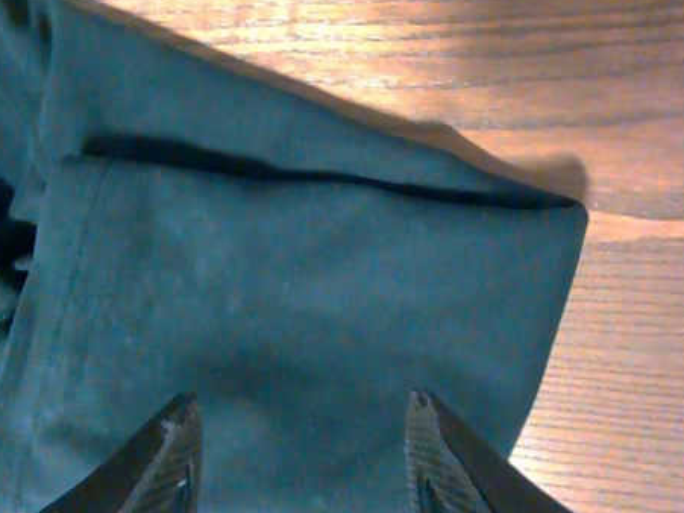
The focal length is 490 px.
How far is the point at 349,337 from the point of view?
0.735ft

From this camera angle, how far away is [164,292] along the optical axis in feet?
0.74

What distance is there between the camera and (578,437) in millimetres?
218

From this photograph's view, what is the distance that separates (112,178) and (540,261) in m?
0.19

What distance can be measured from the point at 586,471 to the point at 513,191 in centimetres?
12.4

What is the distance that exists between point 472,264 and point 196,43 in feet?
0.50

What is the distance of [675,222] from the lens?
0.650 ft

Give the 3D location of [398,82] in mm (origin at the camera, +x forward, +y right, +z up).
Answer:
(203, 23, 71)

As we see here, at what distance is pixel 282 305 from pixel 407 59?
4.62 inches

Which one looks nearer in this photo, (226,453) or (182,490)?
(182,490)

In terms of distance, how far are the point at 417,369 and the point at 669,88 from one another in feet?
0.48

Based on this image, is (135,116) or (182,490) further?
(135,116)

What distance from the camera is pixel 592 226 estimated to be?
0.20 metres

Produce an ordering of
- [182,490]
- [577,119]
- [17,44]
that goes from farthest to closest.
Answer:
[17,44] > [577,119] > [182,490]

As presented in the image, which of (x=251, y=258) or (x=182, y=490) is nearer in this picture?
(x=182, y=490)

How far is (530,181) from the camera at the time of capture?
20.3 centimetres

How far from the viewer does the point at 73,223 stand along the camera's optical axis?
219 millimetres

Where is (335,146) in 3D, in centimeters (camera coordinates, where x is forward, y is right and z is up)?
(20.6, -0.3, 4.6)

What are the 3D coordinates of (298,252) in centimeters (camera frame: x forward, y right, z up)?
(21.6, -2.0, 0.2)

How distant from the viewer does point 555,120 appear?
0.20 metres

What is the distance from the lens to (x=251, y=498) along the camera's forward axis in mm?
235

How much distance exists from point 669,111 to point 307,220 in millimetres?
144

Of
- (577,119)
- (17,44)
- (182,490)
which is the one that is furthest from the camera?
(17,44)
